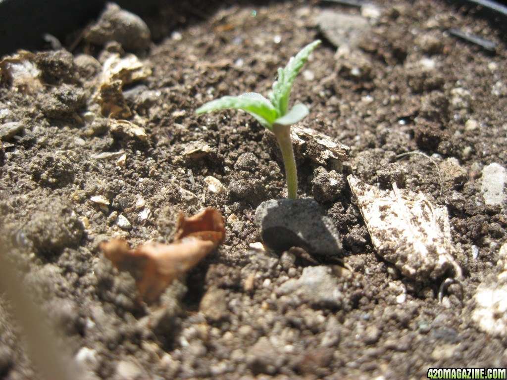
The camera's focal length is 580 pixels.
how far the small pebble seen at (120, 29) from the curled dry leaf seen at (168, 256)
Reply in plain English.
distance from the small pebble seen at (120, 29) to the curled dry leaf seen at (168, 256) is roughly 8.1 centimetres
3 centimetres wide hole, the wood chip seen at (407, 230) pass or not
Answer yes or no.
Yes
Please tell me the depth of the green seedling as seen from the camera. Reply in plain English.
The estimated depth of the green seedling from the camera is 10.8 centimetres.
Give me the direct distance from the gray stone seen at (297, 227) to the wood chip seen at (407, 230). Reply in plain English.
The real-world distance between the gray stone seen at (297, 227) and the wood chip seen at (407, 230) is approximately 2.2 centimetres.
